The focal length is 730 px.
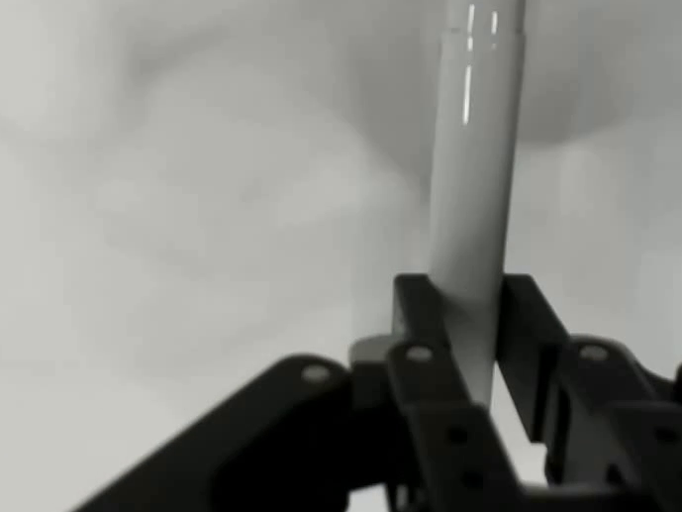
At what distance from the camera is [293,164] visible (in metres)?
0.24

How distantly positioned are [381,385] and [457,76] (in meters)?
0.07

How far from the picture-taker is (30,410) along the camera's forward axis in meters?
0.31

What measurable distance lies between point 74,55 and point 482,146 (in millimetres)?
150

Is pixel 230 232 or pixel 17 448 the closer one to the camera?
pixel 230 232

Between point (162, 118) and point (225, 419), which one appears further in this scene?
point (162, 118)

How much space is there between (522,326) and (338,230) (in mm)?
114

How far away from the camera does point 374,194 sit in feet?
0.81

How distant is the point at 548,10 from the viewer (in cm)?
21.5

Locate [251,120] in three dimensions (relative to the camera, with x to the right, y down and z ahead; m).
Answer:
(-0.030, -0.045, 0.240)

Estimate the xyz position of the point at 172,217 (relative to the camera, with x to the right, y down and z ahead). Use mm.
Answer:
(-60, -14, 258)

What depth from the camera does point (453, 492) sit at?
8.7cm

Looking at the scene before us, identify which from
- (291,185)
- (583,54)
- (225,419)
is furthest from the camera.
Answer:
(291,185)

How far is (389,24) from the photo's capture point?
0.22m

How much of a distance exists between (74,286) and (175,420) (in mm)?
69

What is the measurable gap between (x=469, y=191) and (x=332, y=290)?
114 mm

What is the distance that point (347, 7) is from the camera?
0.22m

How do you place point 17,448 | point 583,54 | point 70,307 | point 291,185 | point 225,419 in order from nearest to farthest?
1. point 225,419
2. point 583,54
3. point 291,185
4. point 70,307
5. point 17,448

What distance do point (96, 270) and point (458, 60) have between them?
0.17 metres

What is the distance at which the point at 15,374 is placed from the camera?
299 millimetres

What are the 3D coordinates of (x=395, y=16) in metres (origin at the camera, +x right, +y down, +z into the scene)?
(0.017, -0.073, 0.220)

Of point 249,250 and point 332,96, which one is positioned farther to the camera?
point 249,250

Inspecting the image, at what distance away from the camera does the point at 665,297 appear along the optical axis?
25.3 centimetres
